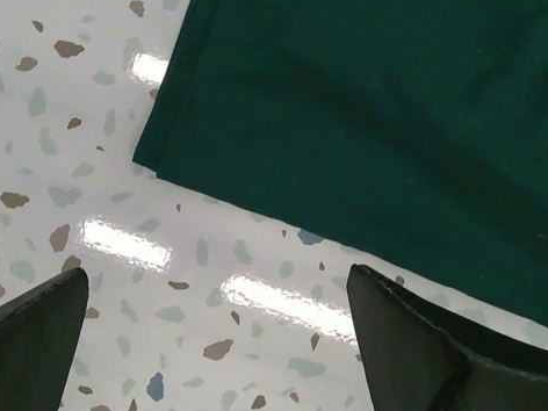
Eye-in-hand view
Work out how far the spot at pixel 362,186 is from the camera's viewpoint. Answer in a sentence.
Relative to the camera, the spot at pixel 362,186 sits at a depth of 30 cm.
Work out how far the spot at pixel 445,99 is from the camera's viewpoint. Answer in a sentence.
Relative to the camera, the spot at pixel 445,99 sits at a depth of 29 cm.
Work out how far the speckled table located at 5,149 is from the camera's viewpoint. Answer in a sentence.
Relative to the camera, the speckled table located at 5,149 sits at a depth of 29 cm.
